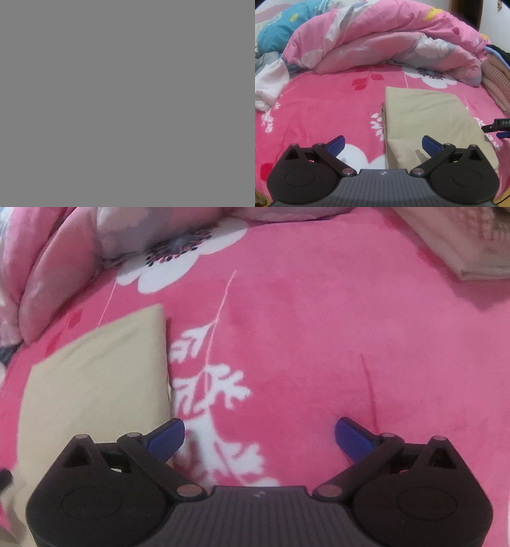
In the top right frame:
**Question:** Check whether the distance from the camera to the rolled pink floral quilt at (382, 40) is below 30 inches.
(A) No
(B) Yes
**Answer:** B

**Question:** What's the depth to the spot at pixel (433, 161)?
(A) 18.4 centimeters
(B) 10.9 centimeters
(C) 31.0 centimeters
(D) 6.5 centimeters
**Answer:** D

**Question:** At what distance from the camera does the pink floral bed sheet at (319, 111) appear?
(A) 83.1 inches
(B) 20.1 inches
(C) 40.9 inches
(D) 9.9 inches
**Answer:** D

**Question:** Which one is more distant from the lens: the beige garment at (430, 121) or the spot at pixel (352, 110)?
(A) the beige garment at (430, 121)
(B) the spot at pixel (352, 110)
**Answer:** B

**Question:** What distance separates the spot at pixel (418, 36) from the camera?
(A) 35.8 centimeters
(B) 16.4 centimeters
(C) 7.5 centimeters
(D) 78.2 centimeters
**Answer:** A

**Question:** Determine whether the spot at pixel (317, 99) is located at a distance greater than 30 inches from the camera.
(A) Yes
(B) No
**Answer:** B

